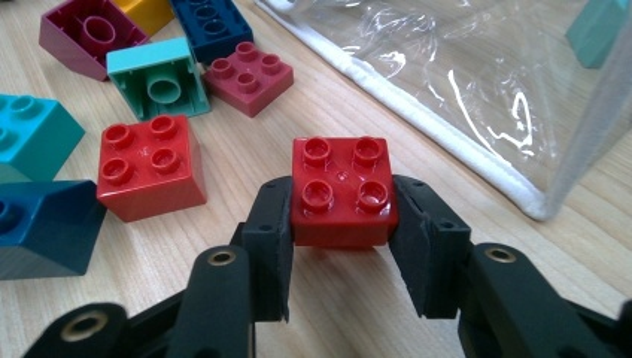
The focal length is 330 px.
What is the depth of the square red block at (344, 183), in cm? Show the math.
Real size: about 3.2 cm
Opposite edges: (344, 137), (344, 248)
Size in the image = 248 - 137 = 111 px
Distance = focal length * real size / size in the image = 330 * 3.2 / 111 = 9.5 cm
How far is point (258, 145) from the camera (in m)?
0.142
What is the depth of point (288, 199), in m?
0.082
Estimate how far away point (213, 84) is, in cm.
15.1
